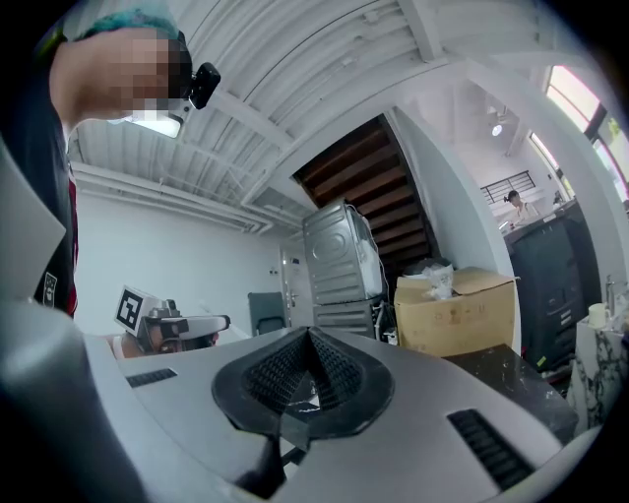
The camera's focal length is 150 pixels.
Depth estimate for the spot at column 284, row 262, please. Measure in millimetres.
2989 mm
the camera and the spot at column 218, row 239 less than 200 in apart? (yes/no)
yes
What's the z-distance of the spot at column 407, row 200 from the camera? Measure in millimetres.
1724 mm
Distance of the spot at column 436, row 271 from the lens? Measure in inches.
24.4 in
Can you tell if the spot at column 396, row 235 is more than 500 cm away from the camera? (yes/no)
no
